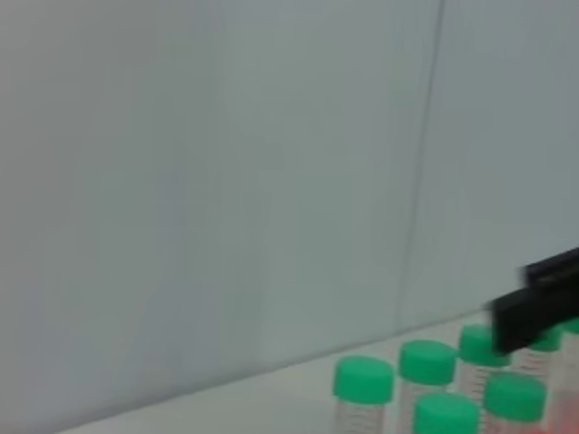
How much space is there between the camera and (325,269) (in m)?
0.684

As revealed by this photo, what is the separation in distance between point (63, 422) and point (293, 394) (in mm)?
140

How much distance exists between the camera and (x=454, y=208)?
30.24 inches

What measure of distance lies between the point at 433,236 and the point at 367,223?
7.7 cm

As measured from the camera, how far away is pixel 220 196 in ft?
1.966

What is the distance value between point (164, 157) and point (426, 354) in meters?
0.239

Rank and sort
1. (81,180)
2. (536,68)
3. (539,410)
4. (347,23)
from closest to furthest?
(539,410) → (81,180) → (347,23) → (536,68)

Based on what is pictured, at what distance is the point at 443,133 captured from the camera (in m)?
0.734

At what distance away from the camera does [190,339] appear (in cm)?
61.3

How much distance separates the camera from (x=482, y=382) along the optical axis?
400 millimetres

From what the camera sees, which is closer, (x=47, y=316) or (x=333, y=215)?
(x=47, y=316)

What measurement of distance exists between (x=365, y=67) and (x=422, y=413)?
0.367m

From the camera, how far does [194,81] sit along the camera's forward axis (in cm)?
56.4

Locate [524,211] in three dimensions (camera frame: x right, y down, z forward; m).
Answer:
(0.182, -0.004, 0.835)

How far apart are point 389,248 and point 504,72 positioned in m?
0.155

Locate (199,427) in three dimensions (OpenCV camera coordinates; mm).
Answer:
(-48, 113, 565)

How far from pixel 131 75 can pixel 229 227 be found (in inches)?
4.64

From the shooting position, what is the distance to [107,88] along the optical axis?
0.525 m

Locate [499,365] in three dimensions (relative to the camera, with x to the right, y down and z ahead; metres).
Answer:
(0.078, 0.055, 0.396)

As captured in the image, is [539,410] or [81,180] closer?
[539,410]

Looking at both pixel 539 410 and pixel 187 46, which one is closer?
pixel 539 410

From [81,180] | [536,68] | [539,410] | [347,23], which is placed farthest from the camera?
[536,68]

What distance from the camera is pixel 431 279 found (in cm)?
77.3
